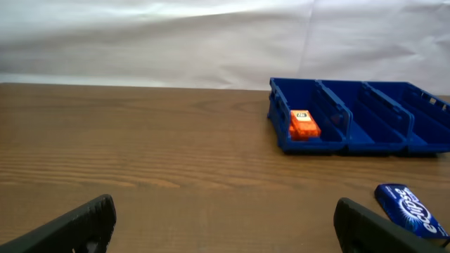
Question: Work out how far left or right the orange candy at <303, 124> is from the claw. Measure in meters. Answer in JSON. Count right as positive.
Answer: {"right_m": 0.12}

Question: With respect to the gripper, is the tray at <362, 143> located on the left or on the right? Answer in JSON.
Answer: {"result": "right"}

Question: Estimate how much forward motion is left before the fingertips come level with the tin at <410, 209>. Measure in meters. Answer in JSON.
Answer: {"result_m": 0.14}

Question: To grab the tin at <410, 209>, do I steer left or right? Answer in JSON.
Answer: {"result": "right"}

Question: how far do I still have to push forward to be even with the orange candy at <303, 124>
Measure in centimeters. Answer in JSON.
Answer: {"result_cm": 28}

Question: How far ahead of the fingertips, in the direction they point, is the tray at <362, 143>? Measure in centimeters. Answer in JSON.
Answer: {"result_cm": 26}

